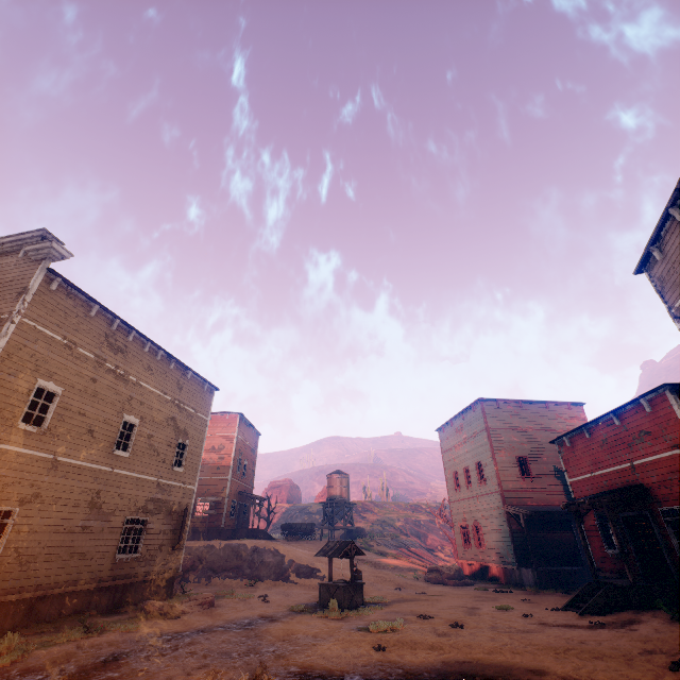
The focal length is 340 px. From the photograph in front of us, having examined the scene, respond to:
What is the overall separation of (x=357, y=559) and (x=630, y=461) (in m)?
20.2

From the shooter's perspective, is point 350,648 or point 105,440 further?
point 105,440

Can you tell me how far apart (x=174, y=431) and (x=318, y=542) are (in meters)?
21.6

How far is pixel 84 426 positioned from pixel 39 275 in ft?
19.3

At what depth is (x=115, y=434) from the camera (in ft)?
48.3

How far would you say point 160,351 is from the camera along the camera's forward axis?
1781cm

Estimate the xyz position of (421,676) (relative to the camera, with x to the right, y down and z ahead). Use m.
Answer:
(1.63, 6.75, 6.82)

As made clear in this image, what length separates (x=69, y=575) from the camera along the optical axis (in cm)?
1219

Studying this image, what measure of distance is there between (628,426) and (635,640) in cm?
798

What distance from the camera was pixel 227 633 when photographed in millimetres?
10211

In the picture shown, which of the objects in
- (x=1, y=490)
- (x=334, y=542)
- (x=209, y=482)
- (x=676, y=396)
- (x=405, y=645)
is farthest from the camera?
(x=209, y=482)

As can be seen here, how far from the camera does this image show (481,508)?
928 inches

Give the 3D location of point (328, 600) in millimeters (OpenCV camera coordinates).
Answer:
(-460, 10747, 14008)

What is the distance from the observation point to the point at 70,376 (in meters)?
13.0

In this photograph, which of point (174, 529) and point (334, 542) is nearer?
point (334, 542)

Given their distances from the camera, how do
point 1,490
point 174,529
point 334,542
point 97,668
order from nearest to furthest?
point 97,668 < point 1,490 < point 334,542 < point 174,529

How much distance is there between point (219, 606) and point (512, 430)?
66.2 feet

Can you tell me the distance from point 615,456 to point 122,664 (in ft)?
60.7

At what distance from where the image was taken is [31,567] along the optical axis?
11039mm

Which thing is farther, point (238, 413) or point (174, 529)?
point (238, 413)

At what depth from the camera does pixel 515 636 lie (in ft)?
30.8

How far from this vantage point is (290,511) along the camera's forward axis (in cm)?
5234

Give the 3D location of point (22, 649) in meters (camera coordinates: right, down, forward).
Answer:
(-7.94, 7.76, 8.52)
